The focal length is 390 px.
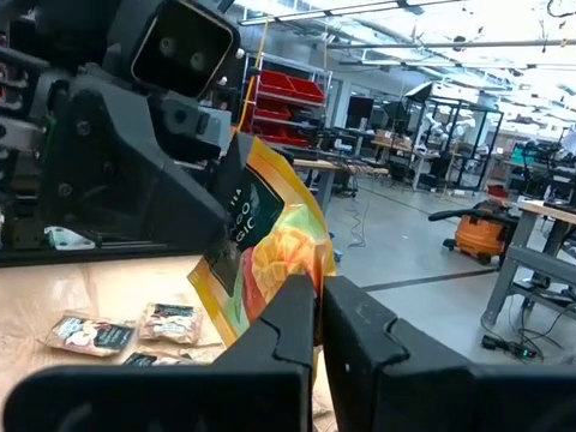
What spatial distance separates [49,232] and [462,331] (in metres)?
2.378

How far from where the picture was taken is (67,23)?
197 millimetres

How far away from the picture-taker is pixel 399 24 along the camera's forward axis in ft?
16.676

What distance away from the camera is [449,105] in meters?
5.189

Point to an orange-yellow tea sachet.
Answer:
(269, 245)

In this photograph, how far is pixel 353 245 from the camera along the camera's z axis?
11.364 feet

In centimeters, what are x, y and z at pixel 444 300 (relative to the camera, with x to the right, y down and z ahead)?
(108.2, 58.7, 270.7)

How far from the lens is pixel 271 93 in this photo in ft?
15.655

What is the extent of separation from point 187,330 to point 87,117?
0.321 metres

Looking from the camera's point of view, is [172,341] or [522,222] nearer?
[172,341]

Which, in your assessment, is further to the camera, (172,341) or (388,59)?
(388,59)

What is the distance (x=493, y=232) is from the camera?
3.468m

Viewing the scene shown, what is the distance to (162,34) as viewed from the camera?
183 millimetres

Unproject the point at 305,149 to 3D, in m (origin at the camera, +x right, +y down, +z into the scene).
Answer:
(0.126, -0.499, 2.914)

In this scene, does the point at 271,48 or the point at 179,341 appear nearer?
the point at 179,341

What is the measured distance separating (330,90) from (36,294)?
5.305 meters

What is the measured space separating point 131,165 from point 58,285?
399 mm

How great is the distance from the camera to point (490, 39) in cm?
484.6
